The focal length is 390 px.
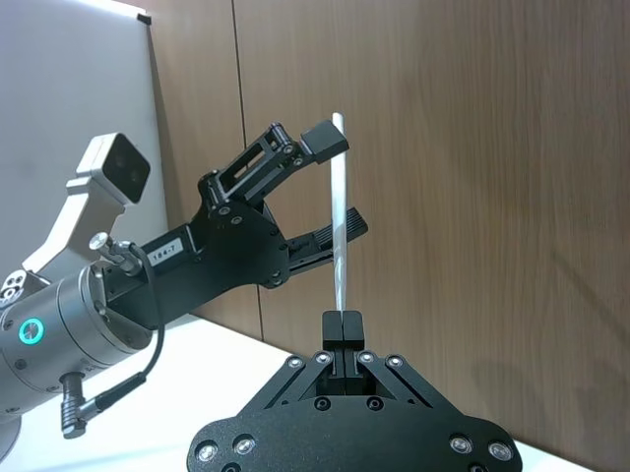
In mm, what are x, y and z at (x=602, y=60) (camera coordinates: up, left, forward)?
(126, -204, 274)

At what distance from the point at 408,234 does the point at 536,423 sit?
0.211 m

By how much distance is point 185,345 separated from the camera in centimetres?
65.9

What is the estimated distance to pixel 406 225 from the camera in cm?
42.0

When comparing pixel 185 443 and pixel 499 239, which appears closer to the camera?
pixel 499 239

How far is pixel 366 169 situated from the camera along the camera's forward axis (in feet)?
1.472

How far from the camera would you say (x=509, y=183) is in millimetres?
333

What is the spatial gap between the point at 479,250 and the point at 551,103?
136 millimetres

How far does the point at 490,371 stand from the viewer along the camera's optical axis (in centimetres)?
37.0

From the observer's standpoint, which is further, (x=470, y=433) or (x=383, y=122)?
(x=383, y=122)

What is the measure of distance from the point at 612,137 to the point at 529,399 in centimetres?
23.3

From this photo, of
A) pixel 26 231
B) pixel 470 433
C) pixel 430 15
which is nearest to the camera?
pixel 470 433

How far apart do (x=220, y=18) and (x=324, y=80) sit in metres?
0.271

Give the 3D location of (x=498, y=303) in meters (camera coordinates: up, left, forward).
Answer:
(-0.062, -0.168, 0.356)

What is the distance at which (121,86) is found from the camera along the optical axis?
791 mm

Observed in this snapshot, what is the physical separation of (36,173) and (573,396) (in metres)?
0.863

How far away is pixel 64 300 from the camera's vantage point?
7.44 inches

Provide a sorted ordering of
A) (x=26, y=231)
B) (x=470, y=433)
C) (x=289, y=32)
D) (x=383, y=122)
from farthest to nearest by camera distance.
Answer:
(x=26, y=231), (x=289, y=32), (x=383, y=122), (x=470, y=433)

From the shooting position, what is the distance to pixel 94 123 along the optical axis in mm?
763

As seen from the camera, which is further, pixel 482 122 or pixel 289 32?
pixel 289 32

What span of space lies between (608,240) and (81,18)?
0.911 meters

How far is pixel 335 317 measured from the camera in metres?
0.166

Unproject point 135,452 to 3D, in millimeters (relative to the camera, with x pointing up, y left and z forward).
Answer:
(-224, 187, 395)
